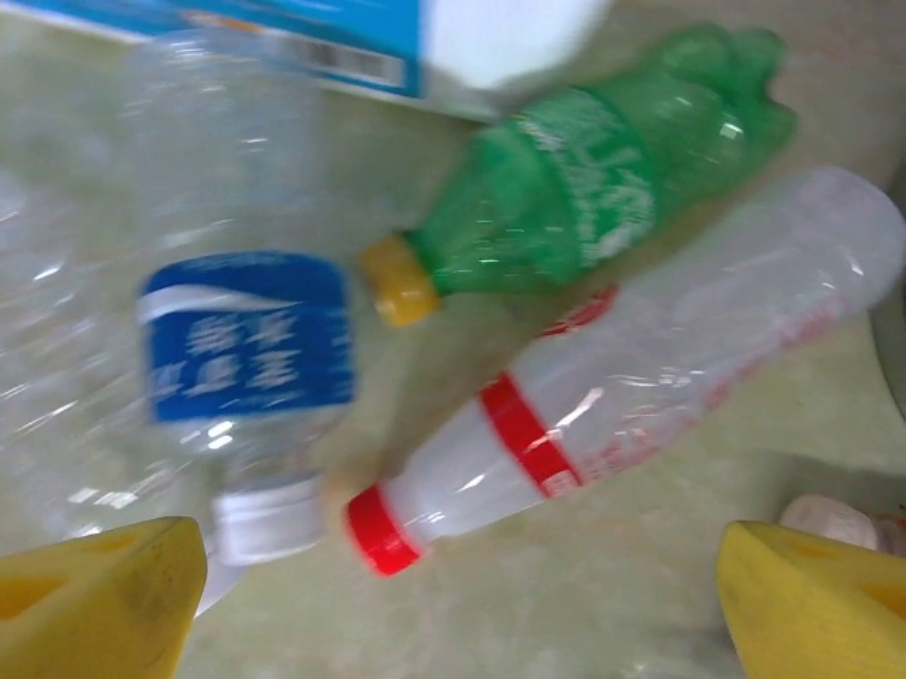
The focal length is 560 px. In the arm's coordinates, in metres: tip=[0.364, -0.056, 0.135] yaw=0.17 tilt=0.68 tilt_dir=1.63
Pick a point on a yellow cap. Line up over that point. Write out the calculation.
Yellow cap: pixel (401, 282)
Where the gripper would land: (435, 473)
Offset right in the picture ≈ -0.013 m
Offset up in the picture ≈ 0.061 m
Picture right, in the arm's axes = (cos(yaw), sin(yaw)) = (cos(0.17), sin(0.17)) = (0.986, 0.169)
Picture up, in the arm's axes = (-sin(yaw), cos(yaw)) = (-0.169, 0.986)
Move = offset right × picture right + offset up × picture up = -0.013 × (0.986, 0.169) + 0.061 × (-0.169, 0.986) = (-0.023, 0.058) m
New position = tip + move = (0.364, -0.056) + (-0.023, 0.058) = (0.341, 0.002) m
Distance to move = √((-0.023)² + 0.058²) = 0.062 m
Lined up to begin with (within 0.02 m)? 0.062 ≥ 0.02, so no
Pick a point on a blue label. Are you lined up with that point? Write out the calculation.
Blue label: pixel (248, 341)
Where the gripper would land: (435, 473)
Offset right in the picture ≈ -0.054 m
Offset up in the picture ≈ 0.038 m
Picture right, in the arm's axes = (cos(yaw), sin(yaw)) = (cos(0.17), sin(0.17)) = (0.986, 0.169)
Picture up, in the arm's axes = (-sin(yaw), cos(yaw)) = (-0.169, 0.986)
Move = offset right × picture right + offset up × picture up = -0.054 × (0.986, 0.169) + 0.038 × (-0.169, 0.986) = (-0.060, 0.028) m
New position = tip + move = (0.364, -0.056) + (-0.060, 0.028) = (0.304, -0.028) m
Distance to move = √((-0.060)² + 0.028²) = 0.066 m
Lined up (within 0.02 m)? 0.066 ≥ 0.02, so no
